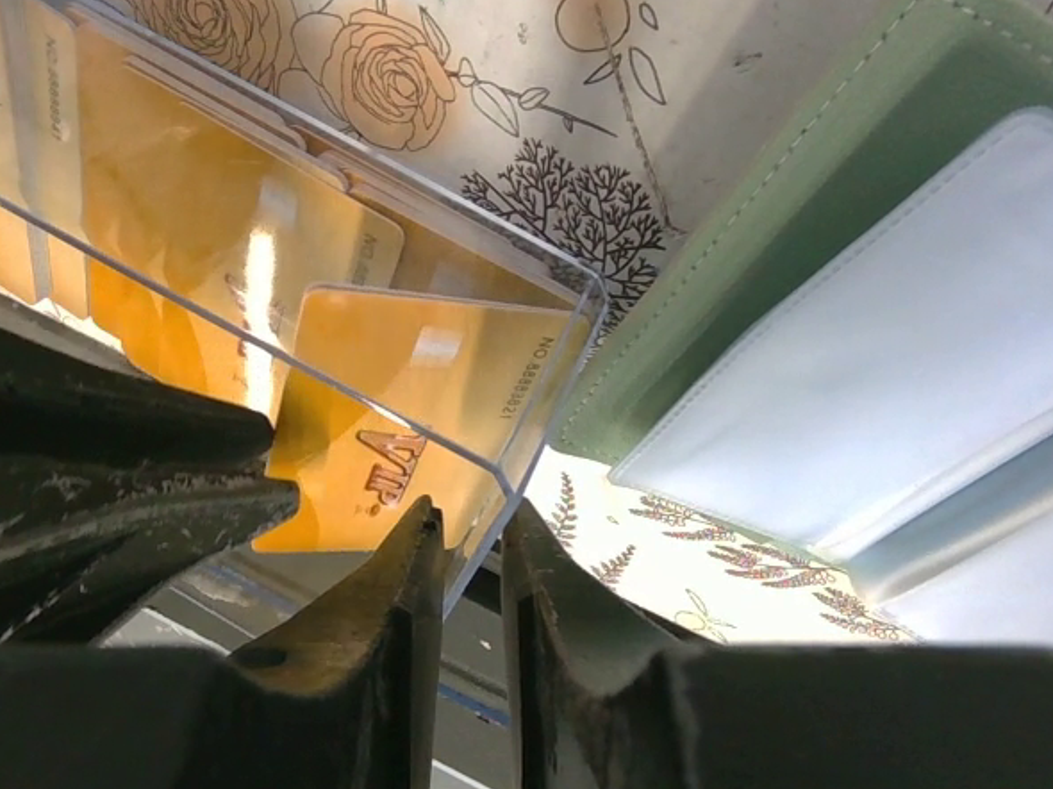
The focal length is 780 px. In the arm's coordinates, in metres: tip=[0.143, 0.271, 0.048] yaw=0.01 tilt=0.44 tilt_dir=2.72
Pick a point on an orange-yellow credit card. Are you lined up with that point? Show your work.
Orange-yellow credit card: pixel (450, 359)
Going straight down, the gripper lands at: (477, 504)
Offset right in the picture ≈ -0.010 m
Offset up in the picture ≈ 0.024 m
Picture right, in the arm's axes = (cos(yaw), sin(yaw)) = (cos(0.01), sin(0.01)) = (1.000, 0.010)
Picture up, in the arm's axes = (-sin(yaw), cos(yaw)) = (-0.010, 1.000)
Move = offset right * picture right + offset up * picture up = -0.010 * (1.000, 0.010) + 0.024 * (-0.010, 1.000) = (-0.010, 0.024) m
Goal = tip + move = (0.143, 0.271) + (-0.010, 0.024) = (0.133, 0.295) m
Length of the move = sqrt((-0.010)^2 + 0.024^2) = 0.026 m
Lined up (within 0.02 m)? 0.026 >= 0.02, so no
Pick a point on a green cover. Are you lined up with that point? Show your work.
Green cover: pixel (961, 59)
Going straight down, the gripper lands at: (477, 504)
Offset right in the picture ≈ 0.060 m
Offset up in the picture ≈ 0.079 m
Picture right, in the arm's axes = (cos(yaw), sin(yaw)) = (cos(0.01), sin(0.01)) = (1.000, 0.010)
Picture up, in the arm's axes = (-sin(yaw), cos(yaw)) = (-0.010, 1.000)
Move = offset right * picture right + offset up * picture up = 0.060 * (1.000, 0.010) + 0.079 * (-0.010, 1.000) = (0.059, 0.080) m
Goal = tip + move = (0.143, 0.271) + (0.059, 0.080) = (0.202, 0.351) m
Length of the move = sqrt(0.059^2 + 0.080^2) = 0.099 m
Lined up (within 0.02 m)? 0.099 >= 0.02, so no
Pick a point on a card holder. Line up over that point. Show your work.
Card holder: pixel (1028, 288)
Going straight down, the gripper lands at: (477, 504)
Offset right in the picture ≈ 0.078 m
Offset up in the picture ≈ 0.052 m
Picture right, in the arm's axes = (cos(yaw), sin(yaw)) = (cos(0.01), sin(0.01)) = (1.000, 0.010)
Picture up, in the arm's axes = (-sin(yaw), cos(yaw)) = (-0.010, 1.000)
Move = offset right * picture right + offset up * picture up = 0.078 * (1.000, 0.010) + 0.052 * (-0.010, 1.000) = (0.077, 0.053) m
Goal = tip + move = (0.143, 0.271) + (0.077, 0.053) = (0.220, 0.324) m
Length of the move = sqrt(0.077^2 + 0.053^2) = 0.093 m
Lined up to begin with (within 0.02 m)? 0.093 >= 0.02, so no
